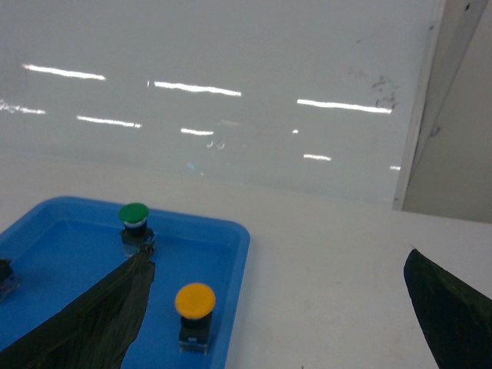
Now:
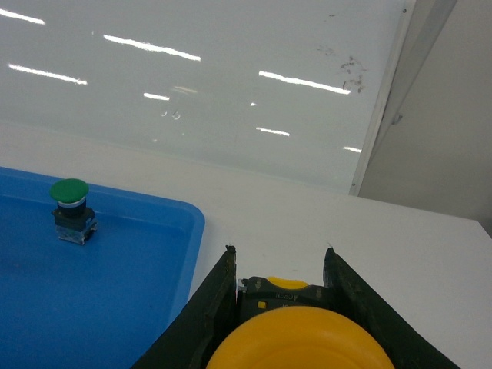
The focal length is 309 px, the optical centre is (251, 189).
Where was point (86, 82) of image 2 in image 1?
[142, 124]
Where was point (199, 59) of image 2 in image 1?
[240, 94]
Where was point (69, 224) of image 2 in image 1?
[133, 242]
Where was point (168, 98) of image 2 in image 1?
[213, 131]
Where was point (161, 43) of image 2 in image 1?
[205, 84]
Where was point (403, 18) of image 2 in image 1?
[431, 34]
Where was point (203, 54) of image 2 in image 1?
[243, 90]
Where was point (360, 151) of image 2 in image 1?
[400, 165]
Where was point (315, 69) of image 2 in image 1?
[347, 92]
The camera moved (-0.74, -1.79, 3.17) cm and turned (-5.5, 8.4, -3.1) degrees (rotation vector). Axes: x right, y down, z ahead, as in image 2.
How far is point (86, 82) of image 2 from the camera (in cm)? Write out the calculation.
Match in image 1: (142, 124)
Lens distortion: small
Without the rotation = (142, 124) rotated by (5.5, -8.4, 3.1) degrees = (89, 79)
Shift in x = 89 - 86 = 3 px, too small to triangulate
Depth by eye ~ 53.7 cm
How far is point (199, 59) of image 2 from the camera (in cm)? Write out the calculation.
Match in image 1: (240, 94)
Lens distortion: small
Without the rotation = (240, 94) rotated by (5.5, -8.4, 3.1) degrees = (199, 57)
Shift in y = 57 - 59 = -2 px, too small to triangulate
Depth by eye ~ 53.4 cm
